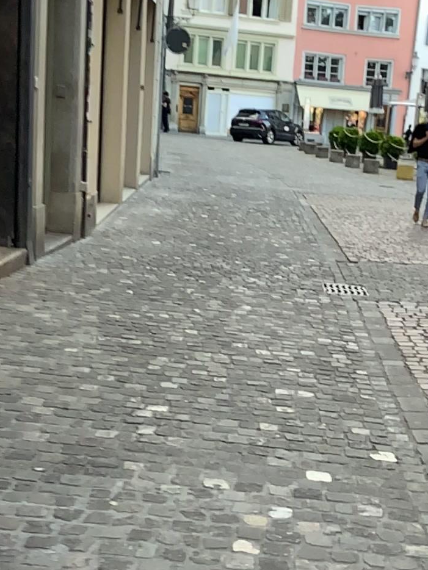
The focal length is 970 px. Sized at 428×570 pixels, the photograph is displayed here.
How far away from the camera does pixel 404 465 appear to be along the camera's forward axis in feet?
12.6

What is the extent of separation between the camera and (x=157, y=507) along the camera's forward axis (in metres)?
3.26

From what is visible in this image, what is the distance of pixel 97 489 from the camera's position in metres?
3.37

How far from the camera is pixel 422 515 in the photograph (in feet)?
11.0

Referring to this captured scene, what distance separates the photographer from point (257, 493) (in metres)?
3.44

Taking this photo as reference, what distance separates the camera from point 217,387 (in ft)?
15.4
